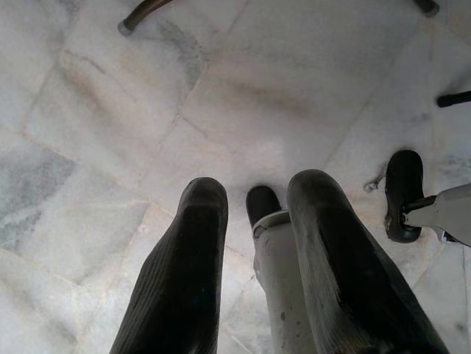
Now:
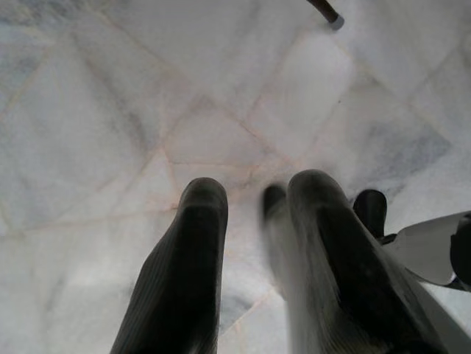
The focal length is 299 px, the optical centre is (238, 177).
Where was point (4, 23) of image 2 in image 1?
out of view
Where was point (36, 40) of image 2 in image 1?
out of view
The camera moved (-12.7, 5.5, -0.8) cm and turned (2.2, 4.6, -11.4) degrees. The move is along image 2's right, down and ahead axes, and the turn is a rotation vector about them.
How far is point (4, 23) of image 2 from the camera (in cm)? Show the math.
Same point in image 1: out of view, so can't triangulate
Estimated depth ~ 61.2 cm
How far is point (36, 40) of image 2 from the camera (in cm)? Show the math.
Same point in image 1: out of view, so can't triangulate
Estimated depth ~ 61.4 cm
